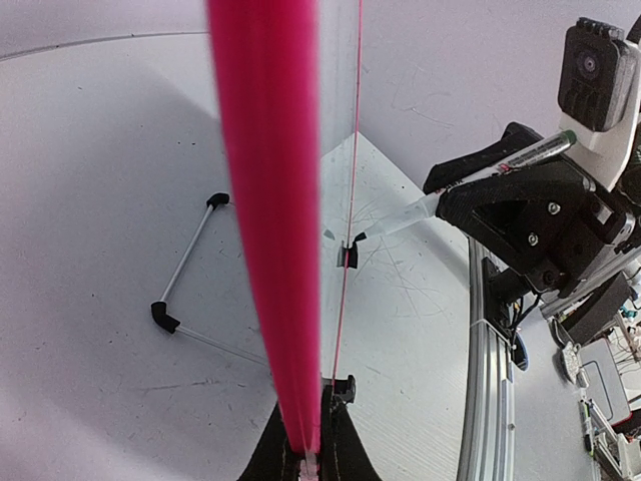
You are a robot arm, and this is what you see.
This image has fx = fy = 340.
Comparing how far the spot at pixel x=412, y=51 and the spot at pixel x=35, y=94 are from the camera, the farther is the spot at pixel x=412, y=51.
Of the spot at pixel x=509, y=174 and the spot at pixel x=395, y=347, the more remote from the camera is the spot at pixel x=395, y=347.
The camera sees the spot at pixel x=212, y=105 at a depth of 443 mm.
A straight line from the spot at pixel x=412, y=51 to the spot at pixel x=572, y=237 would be 593 mm long.
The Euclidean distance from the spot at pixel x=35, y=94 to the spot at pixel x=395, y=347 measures 490 mm.
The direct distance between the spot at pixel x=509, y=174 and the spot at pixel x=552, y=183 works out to 23 mm.
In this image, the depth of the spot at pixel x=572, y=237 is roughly 148 mm.
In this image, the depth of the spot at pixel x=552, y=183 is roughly 132 mm.
